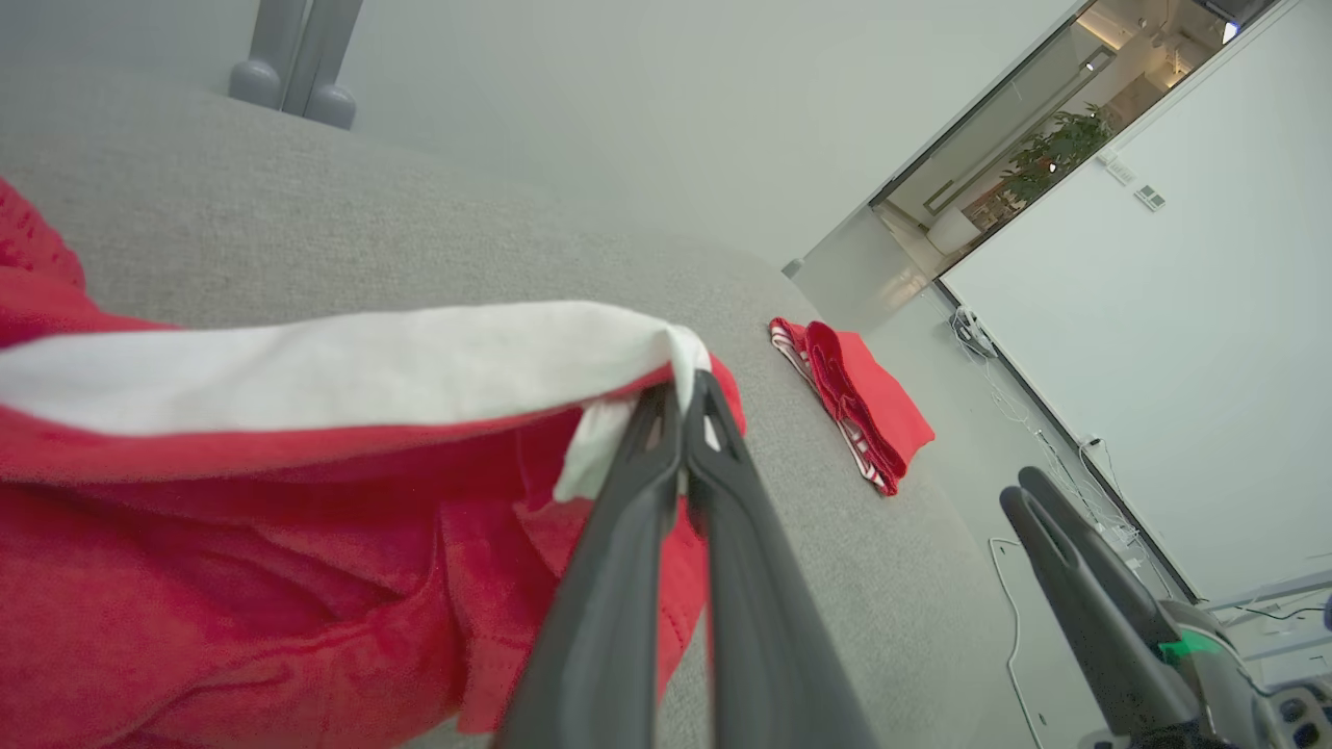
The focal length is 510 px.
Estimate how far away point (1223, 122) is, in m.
2.693
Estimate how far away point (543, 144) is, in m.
0.662
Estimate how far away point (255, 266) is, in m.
0.190
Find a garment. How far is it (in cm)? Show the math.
Location: (871, 409)
Opposite edges: (809, 324), (907, 467)
Size in pixels = √((907 - 809)² + (467 - 324)²) = 173 px
Physical size ≈ 14.1 cm
Distance from the camera = focal length × physical size / size in pixels = 510 × 14.1 / 173 = 41.6 cm
